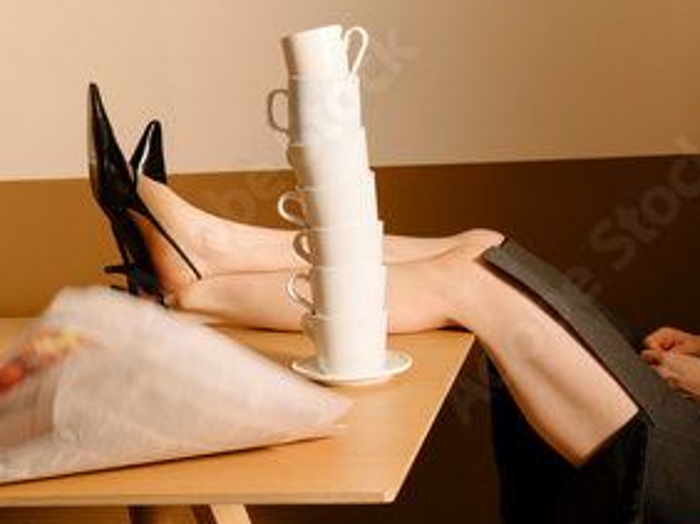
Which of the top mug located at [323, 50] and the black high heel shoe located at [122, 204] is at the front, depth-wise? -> the top mug
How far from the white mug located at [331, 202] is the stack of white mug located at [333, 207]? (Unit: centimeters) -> around 0.6 centimeters
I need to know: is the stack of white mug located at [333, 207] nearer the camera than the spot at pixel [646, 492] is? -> yes
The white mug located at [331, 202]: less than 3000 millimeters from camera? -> yes
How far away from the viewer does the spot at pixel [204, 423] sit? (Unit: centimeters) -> around 169.6 centimeters
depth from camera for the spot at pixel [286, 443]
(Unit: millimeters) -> around 1772 millimeters
